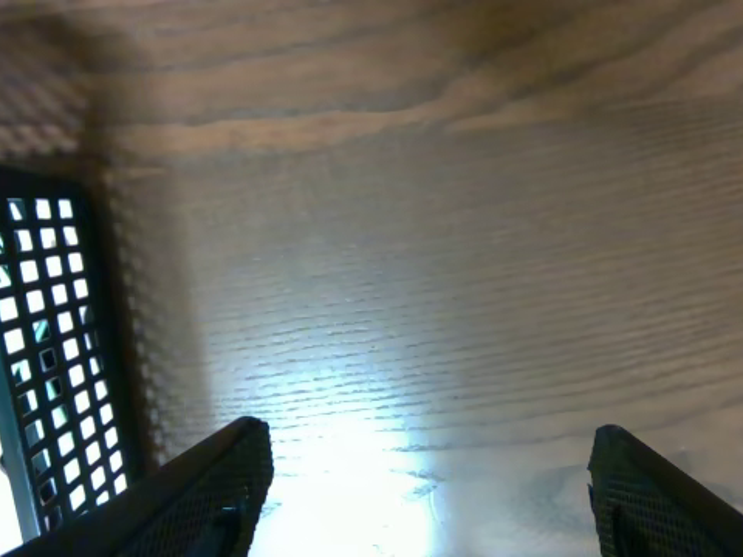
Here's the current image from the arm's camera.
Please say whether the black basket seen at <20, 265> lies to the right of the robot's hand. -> no
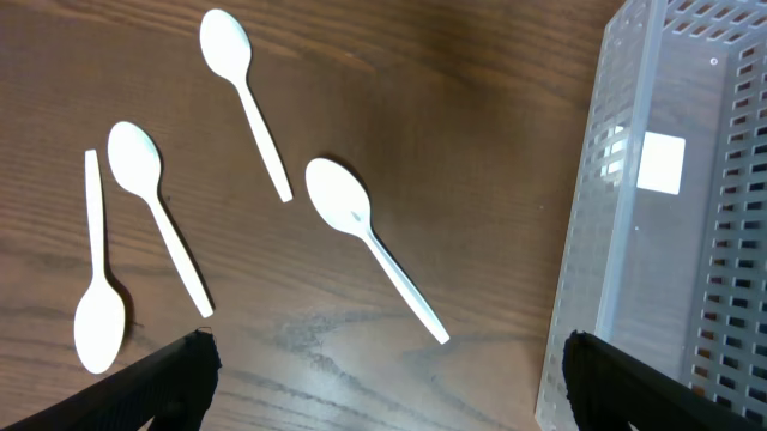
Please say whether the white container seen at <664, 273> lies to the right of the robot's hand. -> yes
